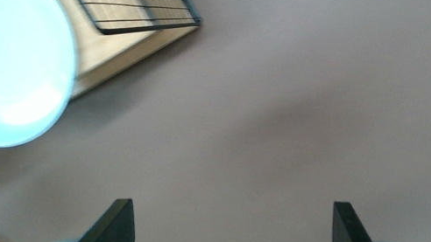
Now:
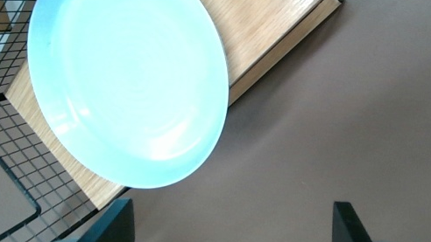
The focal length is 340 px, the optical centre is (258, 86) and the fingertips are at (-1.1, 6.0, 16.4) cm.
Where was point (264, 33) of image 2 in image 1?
[108, 45]
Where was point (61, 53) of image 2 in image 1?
out of view
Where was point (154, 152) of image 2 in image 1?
[1, 117]
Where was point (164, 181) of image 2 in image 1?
[3, 142]
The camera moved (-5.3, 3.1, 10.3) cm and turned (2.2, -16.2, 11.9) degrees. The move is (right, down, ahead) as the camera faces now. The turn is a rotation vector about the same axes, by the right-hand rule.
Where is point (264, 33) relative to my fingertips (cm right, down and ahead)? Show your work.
In image 1: (108, 45)
Lens distortion: small
Without the rotation = (108, 45) rotated by (-2.2, 16.2, -11.9) degrees = (209, 81)
Parallax in x = 209 − 264 = -55 px
Pixels from centre = 209 − 258 = -49 px
Depth = (focal length × move right − pixels from centre × move ahead) / parallax = (340 × (-5.3) − (-49) × 10.3) / (-55) = (-1802 − (-504.7)) / (-55) = -1297.3 / (-55) = 23.6 cm
Right of the camera = (x − centre x) × depth / focal length = (264 − 258) × 23.6 / 340 = 0.4 cm
Down from the camera = (y − centre y) × depth / focal length = (33 − 86) × 23.6 / 340 = -3.7 cm
Offset = (right, down, depth) − fingertips = (0.4, -3.7, 23.6) − (-1.1, 6.0, 16.4) = (1.5, -9.7, 7.2) cm
Between the fingers? no
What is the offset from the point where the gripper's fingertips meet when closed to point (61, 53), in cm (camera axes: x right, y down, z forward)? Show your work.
In image 1: out of view, so can't triangulate
Depth by eye ≈ 29.4 cm
Right of the camera ≈ -17.2 cm
Down from the camera ≈ -2.8 cm
Offset = (right, down, depth) − fingertips = (-17.2, -2.8, 29.4) − (-1.1, 6.0, 16.4) = (-16.1, -8.8, 13.0) cm
Between the fingers? no
